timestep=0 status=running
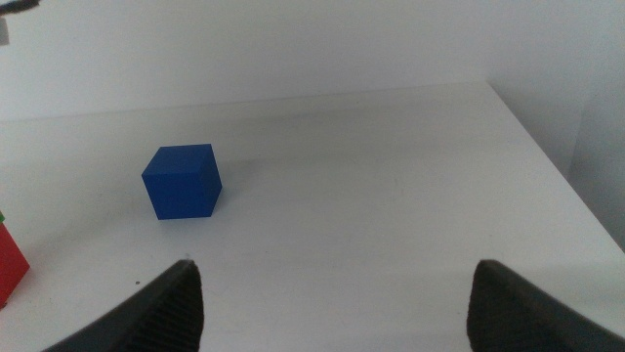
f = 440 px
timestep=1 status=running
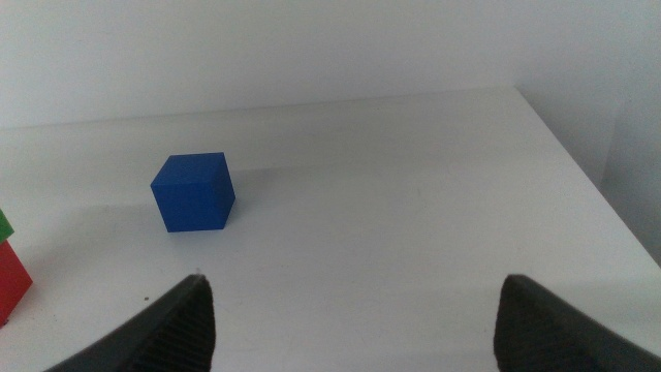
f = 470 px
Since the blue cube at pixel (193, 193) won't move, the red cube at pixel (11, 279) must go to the right in the image to meet it.
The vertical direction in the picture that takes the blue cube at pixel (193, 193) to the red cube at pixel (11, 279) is down.
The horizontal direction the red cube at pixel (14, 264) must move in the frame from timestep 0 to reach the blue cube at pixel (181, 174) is right.
